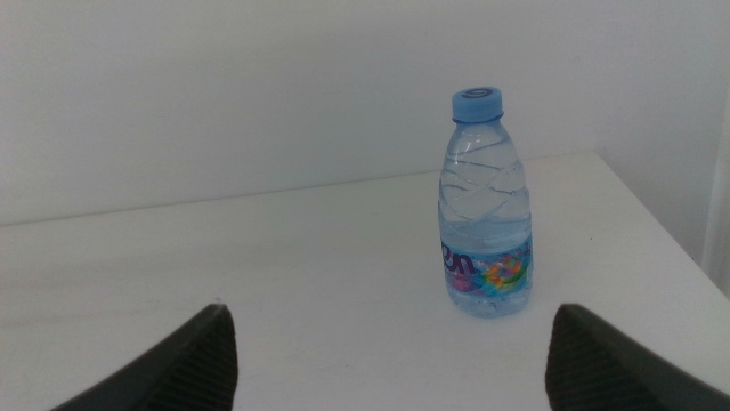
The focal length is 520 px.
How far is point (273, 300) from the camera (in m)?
0.437
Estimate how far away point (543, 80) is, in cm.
56.8
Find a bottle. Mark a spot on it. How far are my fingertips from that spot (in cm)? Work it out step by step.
Where the fingertips would meet: pixel (393, 342), depth ≈ 11.9 cm
Bottle: pixel (485, 220), depth ≈ 33.5 cm
Forward = object depth − fingertip depth = 33.5 − 11.9 = 21.6 cm
Right of the fingertips ≈ 7.1 cm
Down from the fingertips ≈ -2.1 cm
Distance = √(forward² + right² + down²) = √(21.6² + 7.1² + (-2.1)²) = 22.8 cm
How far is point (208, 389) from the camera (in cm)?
10.0
